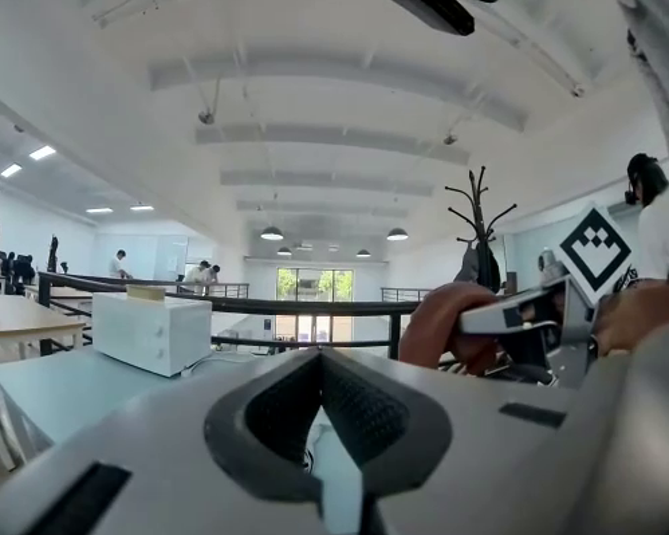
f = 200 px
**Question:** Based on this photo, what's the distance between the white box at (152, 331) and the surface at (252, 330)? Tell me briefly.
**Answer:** Roughly 6.71 m.

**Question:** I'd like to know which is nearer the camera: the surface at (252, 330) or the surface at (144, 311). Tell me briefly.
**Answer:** the surface at (144, 311)

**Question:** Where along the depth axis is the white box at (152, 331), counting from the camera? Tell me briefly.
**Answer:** 0.53 m.

